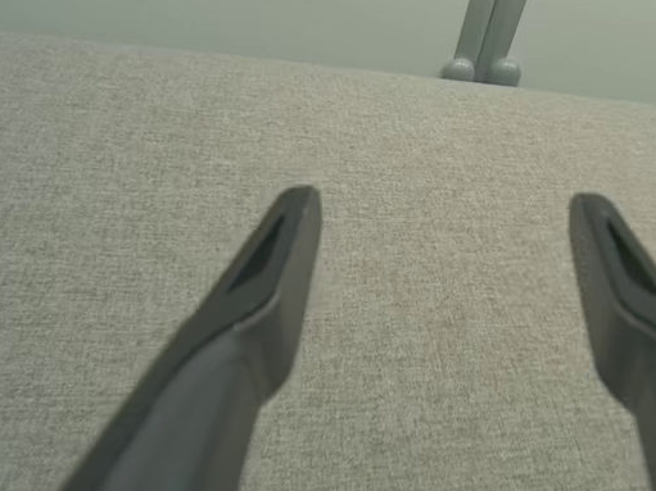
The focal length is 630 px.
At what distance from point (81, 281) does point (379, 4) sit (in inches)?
19.62

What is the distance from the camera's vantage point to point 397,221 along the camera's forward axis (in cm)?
25.6

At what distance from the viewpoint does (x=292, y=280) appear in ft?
0.307

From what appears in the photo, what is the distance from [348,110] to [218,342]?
249 mm

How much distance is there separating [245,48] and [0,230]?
450 mm

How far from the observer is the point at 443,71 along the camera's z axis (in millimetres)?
693

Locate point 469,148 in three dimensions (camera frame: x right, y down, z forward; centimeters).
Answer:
(7.0, -4.8, 30.5)

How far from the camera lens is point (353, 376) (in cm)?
20.2

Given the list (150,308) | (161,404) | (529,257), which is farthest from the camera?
(529,257)

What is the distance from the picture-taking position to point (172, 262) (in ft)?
0.741

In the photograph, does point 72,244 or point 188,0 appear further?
point 188,0

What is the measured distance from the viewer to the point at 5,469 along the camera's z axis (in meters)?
0.173

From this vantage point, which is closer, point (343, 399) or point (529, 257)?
point (343, 399)

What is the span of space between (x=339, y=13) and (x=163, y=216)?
1.471 ft

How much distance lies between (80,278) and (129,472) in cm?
15.9

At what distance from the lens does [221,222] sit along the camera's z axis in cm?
24.3

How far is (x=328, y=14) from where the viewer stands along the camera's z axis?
0.622m

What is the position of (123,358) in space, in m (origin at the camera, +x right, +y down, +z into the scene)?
(-0.058, 0.033, 0.198)

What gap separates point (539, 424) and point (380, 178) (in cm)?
12.4

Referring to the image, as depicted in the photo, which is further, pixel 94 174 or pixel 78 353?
pixel 94 174

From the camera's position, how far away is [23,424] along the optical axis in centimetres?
18.1

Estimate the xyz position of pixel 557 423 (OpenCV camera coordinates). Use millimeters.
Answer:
(73, 57, 198)

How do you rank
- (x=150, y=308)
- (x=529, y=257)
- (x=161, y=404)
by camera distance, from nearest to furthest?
(x=161, y=404)
(x=150, y=308)
(x=529, y=257)
